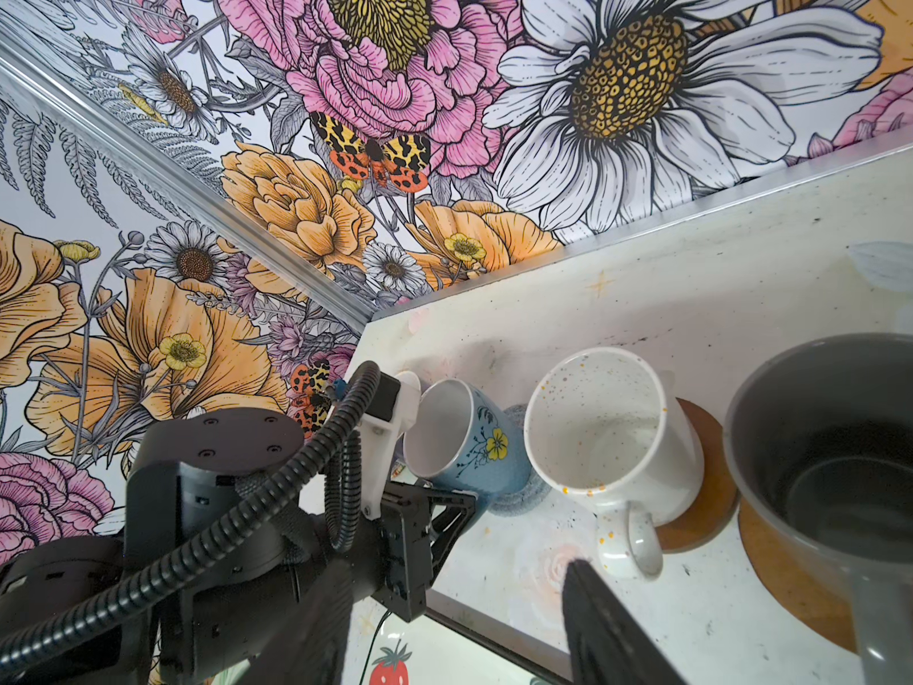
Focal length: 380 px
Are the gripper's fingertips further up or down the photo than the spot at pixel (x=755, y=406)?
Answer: Down.
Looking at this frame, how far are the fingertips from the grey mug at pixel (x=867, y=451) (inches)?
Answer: 9.5 inches.
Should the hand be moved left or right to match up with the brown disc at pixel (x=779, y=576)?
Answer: Right.
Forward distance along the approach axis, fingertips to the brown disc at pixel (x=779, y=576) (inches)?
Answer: 3.1 inches.
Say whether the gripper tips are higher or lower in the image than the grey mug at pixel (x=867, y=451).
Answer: Lower.
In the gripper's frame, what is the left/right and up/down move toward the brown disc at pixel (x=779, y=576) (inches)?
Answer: Right by 7.2 inches / down by 4.3 inches.
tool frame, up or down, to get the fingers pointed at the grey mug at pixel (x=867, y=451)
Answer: Down.
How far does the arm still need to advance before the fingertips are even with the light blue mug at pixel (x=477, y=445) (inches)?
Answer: 6.7 inches.
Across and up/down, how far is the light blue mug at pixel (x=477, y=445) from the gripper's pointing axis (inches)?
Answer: Right by 0.8 inches / down by 3.8 inches.
